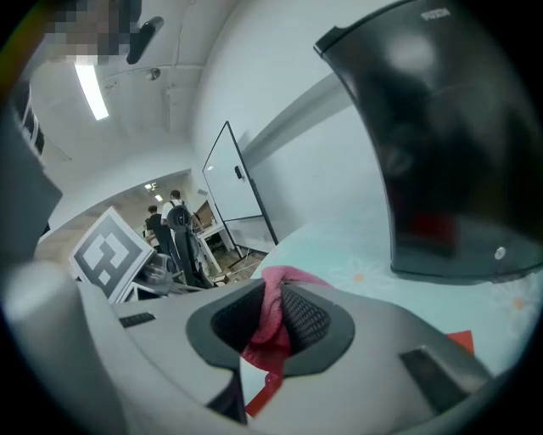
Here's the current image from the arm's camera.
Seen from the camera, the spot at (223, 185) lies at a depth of 141.1 cm.
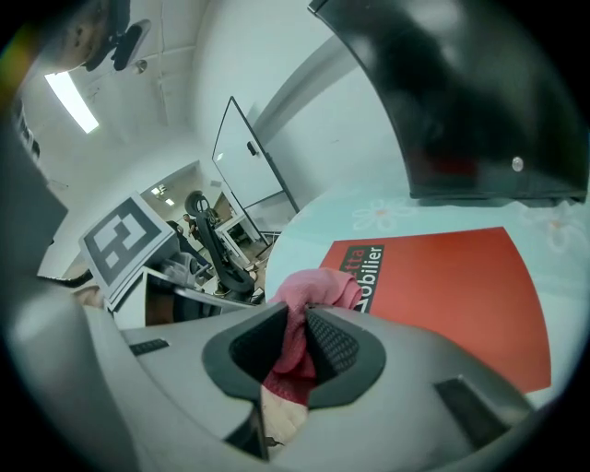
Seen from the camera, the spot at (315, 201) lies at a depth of 65.1 cm.
